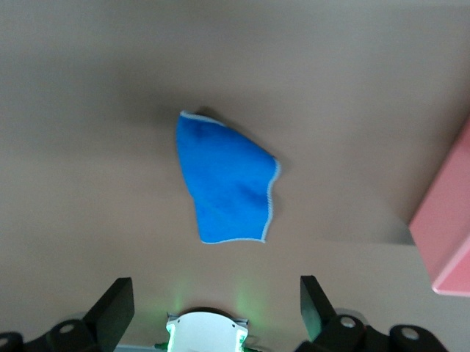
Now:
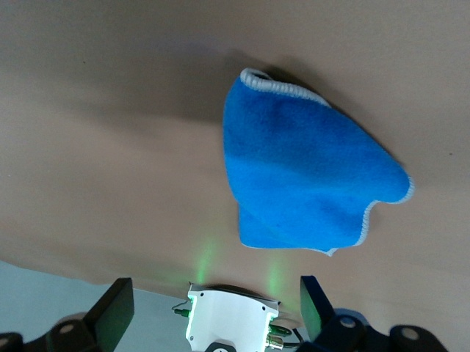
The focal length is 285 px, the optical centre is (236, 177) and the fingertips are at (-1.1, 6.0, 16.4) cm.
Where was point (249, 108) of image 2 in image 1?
[186, 126]
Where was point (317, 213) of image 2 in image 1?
[240, 197]
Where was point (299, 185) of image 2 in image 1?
[223, 174]
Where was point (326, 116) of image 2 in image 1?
[223, 129]
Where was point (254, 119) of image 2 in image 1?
[189, 132]
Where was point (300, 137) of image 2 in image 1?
[212, 139]
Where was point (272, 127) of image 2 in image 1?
[198, 135]
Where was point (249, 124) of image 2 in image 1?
[187, 135]
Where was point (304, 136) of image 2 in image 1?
[214, 138]
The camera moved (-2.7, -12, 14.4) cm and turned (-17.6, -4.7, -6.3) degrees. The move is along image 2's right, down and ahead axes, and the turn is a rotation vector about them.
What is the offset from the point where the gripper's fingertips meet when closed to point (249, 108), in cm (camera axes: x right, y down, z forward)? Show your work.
In image 1: (186, 126)
Lens distortion: small
Without the rotation = (186, 126) rotated by (17.6, 4.7, 6.3) degrees = (217, 24)
Parallax in y = 24 - 108 = -84 px
Pixels from centre = 24 - 177 = -153 px
Depth = (focal length * move down - pixels from centre * move ahead) / parallax = (285 * (-12) - (-153) * 14.4) / (-84) = (-3420 - (-2203.2)) / (-84) = -1216.8 / (-84) = 14.5 cm
Right of the camera = (x - centre x) * depth / focal length = (249 - 236) * 14.5 / 285 = 0.7 cm
Down from the camera = (y - centre y) * depth / focal length = (108 - 177) * 14.5 / 285 = -3.5 cm
Offset = (right, down, depth) - fingertips = (0.7, -3.5, 14.5) - (-1.1, 6.0, 16.4) = (1.8, -9.5, -1.9) cm
Between the fingers? no
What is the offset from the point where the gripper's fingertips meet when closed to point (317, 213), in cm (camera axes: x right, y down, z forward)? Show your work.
In image 1: (240, 197)
Lens distortion: small
Without the rotation = (240, 197) rotated by (17.6, 4.7, 6.3) degrees = (267, 110)
Parallax in y = 110 - 213 = -103 px
Pixels from centre = 110 - 177 = -67 px
Depth = (focal length * move down - pixels from centre * move ahead) / parallax = (285 * (-12) - (-67) * 14.4) / (-103) = (-3420 - (-964.8)) / (-103) = -2455.2 / (-103) = 23.8 cm
Right of the camera = (x - centre x) * depth / focal length = (317 - 236) * 23.8 / 285 = 6.8 cm
Down from the camera = (y - centre y) * depth / focal length = (213 - 177) * 23.8 / 285 = 3.0 cm
Offset = (right, down, depth) - fingertips = (6.8, 3.0, 23.8) - (-1.1, 6.0, 16.4) = (7.9, -3.0, 7.4) cm
Between the fingers? no
